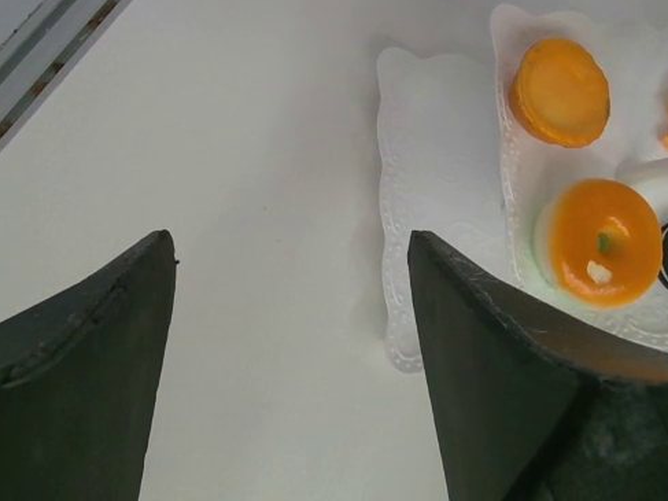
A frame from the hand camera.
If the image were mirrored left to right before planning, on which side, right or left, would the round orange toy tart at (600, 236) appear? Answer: left
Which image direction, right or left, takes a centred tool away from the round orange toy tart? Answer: left
